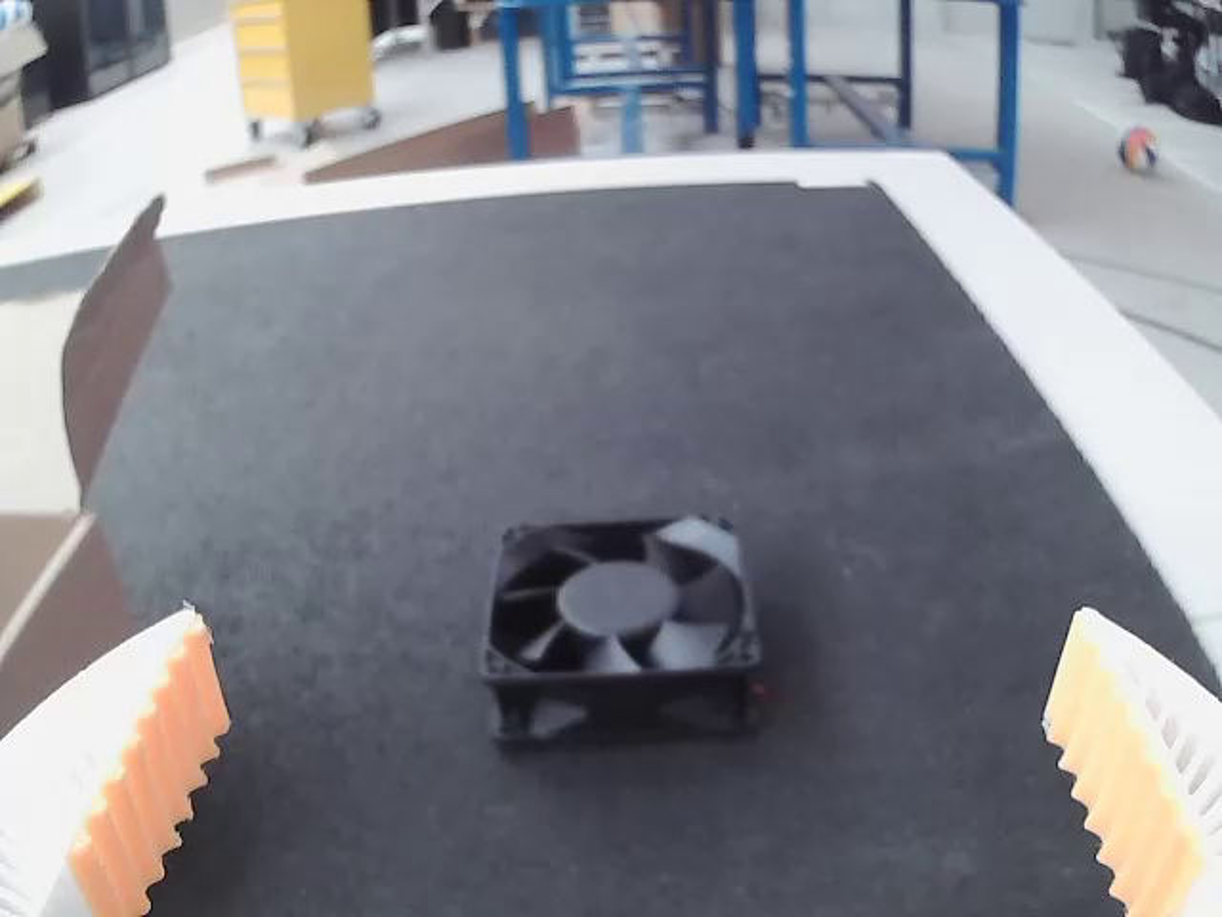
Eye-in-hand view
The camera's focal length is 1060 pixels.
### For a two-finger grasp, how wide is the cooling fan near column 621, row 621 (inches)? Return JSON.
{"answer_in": 3.6}

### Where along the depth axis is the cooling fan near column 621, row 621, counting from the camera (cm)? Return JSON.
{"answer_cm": 36.3}

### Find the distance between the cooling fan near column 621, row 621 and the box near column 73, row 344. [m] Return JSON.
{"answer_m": 0.224}

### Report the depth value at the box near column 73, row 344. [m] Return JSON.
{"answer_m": 0.330}

